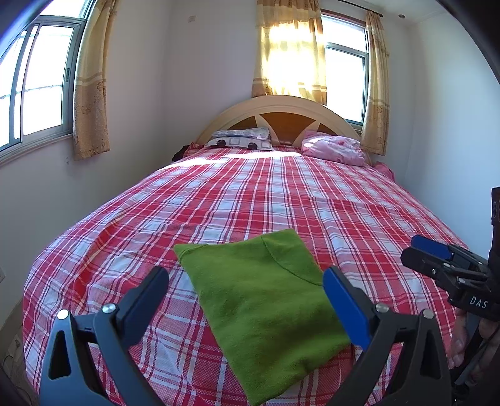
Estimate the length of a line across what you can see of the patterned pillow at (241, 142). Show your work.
Actual size ~ 52.6 cm
Edges: (210, 140), (271, 145)
Size in the image = sqrt((271 - 210)**2 + (145 - 140)**2) = 61 px
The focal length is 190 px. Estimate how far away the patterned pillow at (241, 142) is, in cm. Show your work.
Depth = focal length * actual size / size in the image = 190 * 52.6 / 61 = 163.8 cm
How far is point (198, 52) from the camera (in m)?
1.49
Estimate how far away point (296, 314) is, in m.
0.21
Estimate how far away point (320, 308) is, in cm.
21.4
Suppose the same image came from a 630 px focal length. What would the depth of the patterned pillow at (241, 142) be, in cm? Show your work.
Depth = focal length * actual size / size in the image = 630 * 52.6 / 61 = 543.2 cm
